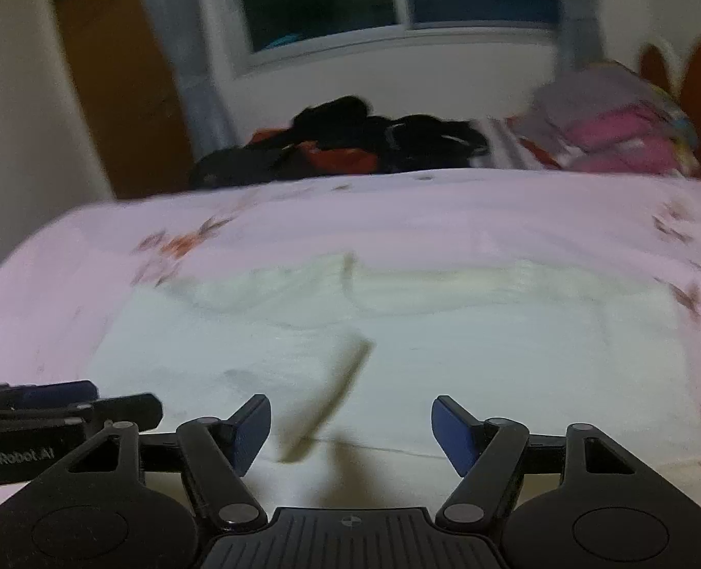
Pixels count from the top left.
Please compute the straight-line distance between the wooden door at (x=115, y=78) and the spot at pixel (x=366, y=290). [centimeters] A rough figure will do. 244 cm
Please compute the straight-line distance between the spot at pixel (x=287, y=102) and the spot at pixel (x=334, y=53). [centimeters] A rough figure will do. 35 cm
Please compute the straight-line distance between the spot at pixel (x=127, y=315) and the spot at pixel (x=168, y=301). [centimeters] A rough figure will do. 5 cm
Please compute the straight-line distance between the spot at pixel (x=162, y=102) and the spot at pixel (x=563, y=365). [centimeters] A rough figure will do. 234 cm
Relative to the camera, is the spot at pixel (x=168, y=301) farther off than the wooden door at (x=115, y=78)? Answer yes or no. No
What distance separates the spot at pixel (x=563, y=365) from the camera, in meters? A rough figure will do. 0.22 m
